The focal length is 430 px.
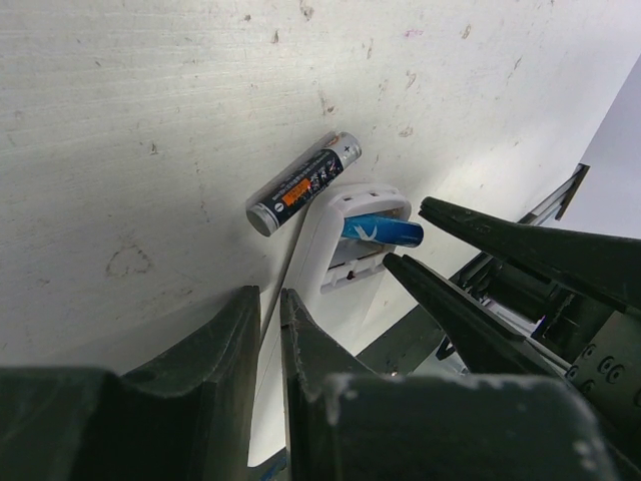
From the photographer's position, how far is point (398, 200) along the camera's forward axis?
0.554 feet

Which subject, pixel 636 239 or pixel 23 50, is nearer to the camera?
pixel 23 50

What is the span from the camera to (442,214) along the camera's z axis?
0.519 feet

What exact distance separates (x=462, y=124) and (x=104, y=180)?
0.183 metres

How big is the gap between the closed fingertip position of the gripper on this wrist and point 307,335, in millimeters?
53

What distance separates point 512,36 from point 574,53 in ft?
0.437

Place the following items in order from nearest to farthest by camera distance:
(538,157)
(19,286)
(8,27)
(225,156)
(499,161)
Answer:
(8,27), (19,286), (225,156), (499,161), (538,157)

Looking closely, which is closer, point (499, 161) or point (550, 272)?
point (550, 272)

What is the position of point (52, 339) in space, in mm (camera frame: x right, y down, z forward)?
(-62, 23, 95)

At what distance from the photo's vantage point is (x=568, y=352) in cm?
38.4

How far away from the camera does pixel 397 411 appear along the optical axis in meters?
0.032

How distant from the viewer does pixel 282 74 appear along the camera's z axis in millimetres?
111

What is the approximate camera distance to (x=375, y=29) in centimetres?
13.0

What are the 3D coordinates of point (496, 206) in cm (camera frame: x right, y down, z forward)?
(14.4, -2.7, 36.9)

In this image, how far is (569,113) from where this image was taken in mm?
400

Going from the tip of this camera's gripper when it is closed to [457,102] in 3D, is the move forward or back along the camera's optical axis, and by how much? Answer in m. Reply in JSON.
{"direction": "forward", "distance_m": 0.055}

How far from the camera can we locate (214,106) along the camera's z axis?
3.89 inches

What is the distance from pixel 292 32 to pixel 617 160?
68.3cm

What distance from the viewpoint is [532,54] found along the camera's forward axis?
0.815ft

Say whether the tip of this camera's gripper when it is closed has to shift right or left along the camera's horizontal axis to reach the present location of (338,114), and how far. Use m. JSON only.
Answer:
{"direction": "right", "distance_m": 0.023}

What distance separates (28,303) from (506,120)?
269mm

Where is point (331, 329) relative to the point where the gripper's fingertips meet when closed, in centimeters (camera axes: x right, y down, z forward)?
(2.2, 2.1, 4.7)

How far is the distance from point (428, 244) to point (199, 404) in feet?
0.782

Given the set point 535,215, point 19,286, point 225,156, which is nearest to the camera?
point 19,286

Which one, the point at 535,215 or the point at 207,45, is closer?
the point at 207,45

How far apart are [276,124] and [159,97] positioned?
1.48 inches

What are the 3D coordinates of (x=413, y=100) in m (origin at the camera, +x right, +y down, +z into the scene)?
(0.035, -0.054, 0.170)
